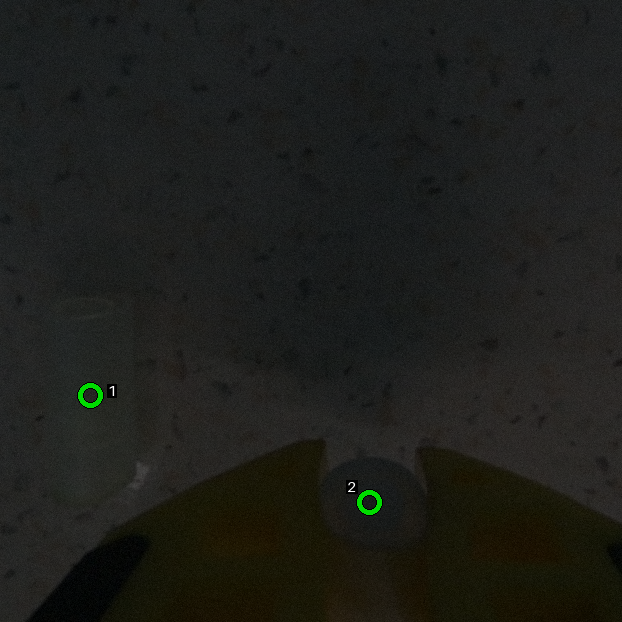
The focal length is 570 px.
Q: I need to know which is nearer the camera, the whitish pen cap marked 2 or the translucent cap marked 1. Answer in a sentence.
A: Of the whitish pen cap marked 2 and the translucent cap marked 1, the camera is closer to the whitish pen cap.
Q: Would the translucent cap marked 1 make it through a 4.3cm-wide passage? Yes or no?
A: yes
